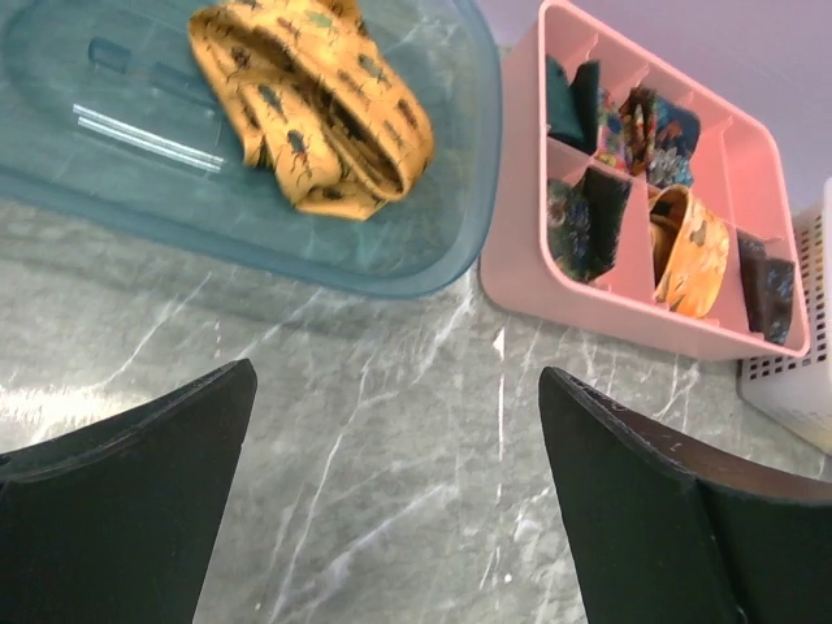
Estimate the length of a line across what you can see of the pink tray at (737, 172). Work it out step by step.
Real size ≈ 24.1 cm
Edge pixels: (640, 343), (670, 67)
Size in pixels = sqrt((670 - 640)^2 + (343 - 67)^2) = 278 px
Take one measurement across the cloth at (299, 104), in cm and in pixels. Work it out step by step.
Real size ≈ 10.0 cm
Edge pixels: (241, 138), (382, 57)
Size in pixels = sqrt((382 - 241)^2 + (138 - 57)^2) = 163 px
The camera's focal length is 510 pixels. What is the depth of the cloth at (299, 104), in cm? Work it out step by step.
Distance = focal length * real size / size in pixels = 510 * 10.0 / 163 = 31.3 cm
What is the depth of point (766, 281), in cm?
42.7
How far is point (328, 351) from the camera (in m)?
0.319
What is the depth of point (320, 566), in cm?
28.7
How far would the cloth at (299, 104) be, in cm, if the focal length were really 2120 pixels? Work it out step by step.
Distance = focal length * real size / size in pixels = 2120 * 10.0 / 163 = 130.1 cm
